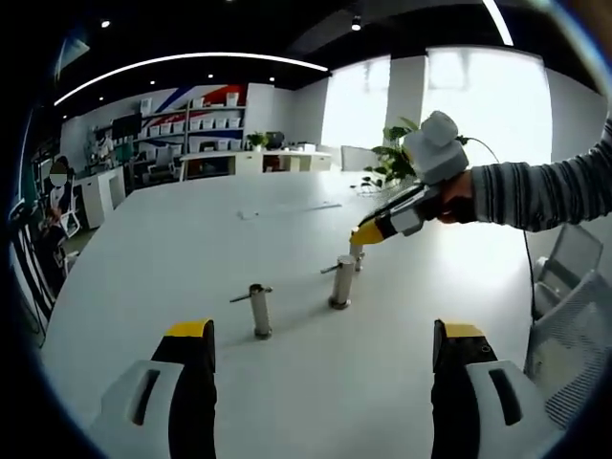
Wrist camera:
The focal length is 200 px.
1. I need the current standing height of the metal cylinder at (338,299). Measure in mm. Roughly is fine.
65
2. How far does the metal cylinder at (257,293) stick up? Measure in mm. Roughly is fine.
63
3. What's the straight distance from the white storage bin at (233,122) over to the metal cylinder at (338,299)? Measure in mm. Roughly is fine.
5210
